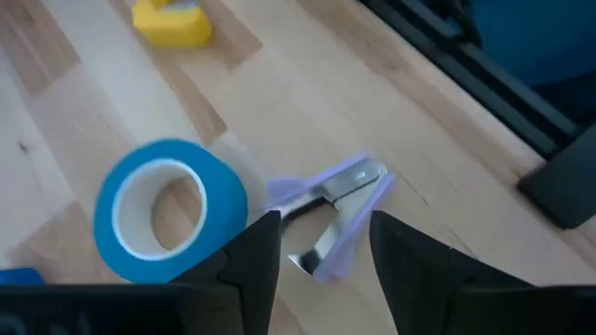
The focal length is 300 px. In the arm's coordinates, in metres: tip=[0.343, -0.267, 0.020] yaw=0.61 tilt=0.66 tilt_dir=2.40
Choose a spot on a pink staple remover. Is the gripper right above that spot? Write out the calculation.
Pink staple remover: at (352, 184)
Going straight down, the gripper lands at: (332, 228)
Gap right in the picture ≈ 0.010 m
Gap up in the picture ≈ 0.019 m
Picture right, in the arm's axes = (cos(yaw), sin(yaw)) = (cos(0.61), sin(0.61)) = (0.820, 0.573)
Picture up, in the arm's axes = (-sin(yaw), cos(yaw)) = (-0.573, 0.820)
Move = gap right * picture right + gap up * picture up = 0.010 * (0.820, 0.573) + 0.019 * (-0.573, 0.820) = (-0.003, 0.021) m
Target = tip + move = (0.343, -0.267) + (-0.003, 0.021) = (0.340, -0.246) m
Length of the move = sqrt((-0.003)^2 + 0.021^2) = 0.021 m
Lined up (within 0.02 m)? 0.021 >= 0.02, so no
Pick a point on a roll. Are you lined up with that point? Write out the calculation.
Roll: at (170, 159)
Going straight down, the gripper lands at: (332, 228)
Gap right in the picture ≈ -0.068 m
Gap up in the picture ≈ 0.029 m
Picture right, in the arm's axes = (cos(yaw), sin(yaw)) = (cos(0.61), sin(0.61)) = (0.820, 0.573)
Picture up, in the arm's axes = (-sin(yaw), cos(yaw)) = (-0.573, 0.820)
Move = gap right * picture right + gap up * picture up = -0.068 * (0.820, 0.573) + 0.029 * (-0.573, 0.820) = (-0.072, -0.015) m
Target = tip + move = (0.343, -0.267) + (-0.072, -0.015) = (0.271, -0.282) m
Length of the move = sqrt((-0.072)^2 + (-0.015)^2) = 0.074 m
Lined up (within 0.02 m)? 0.074 >= 0.02, so no
